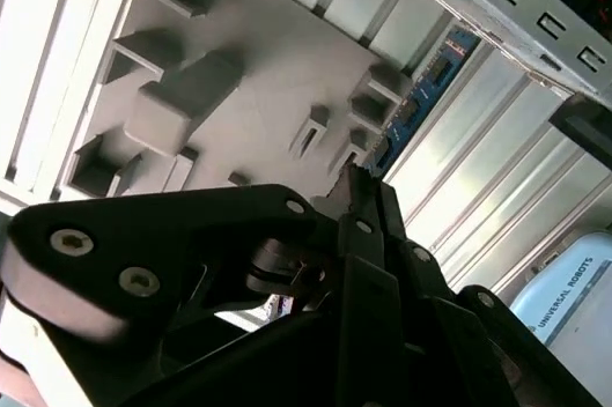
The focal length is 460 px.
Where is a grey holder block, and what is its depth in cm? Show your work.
Pixel: (155, 50)
Edge pixels: (108, 58), (182, 52)
Size in the image = √((182 - 108)² + (58 - 52)²) = 74 px
Real size ≈ 5.4 cm
Depth = focal length × real size / size in the image = 460 × 5.4 / 74 = 33.6 cm
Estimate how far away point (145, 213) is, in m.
0.089
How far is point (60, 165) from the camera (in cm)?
39.7
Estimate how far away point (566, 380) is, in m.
0.105
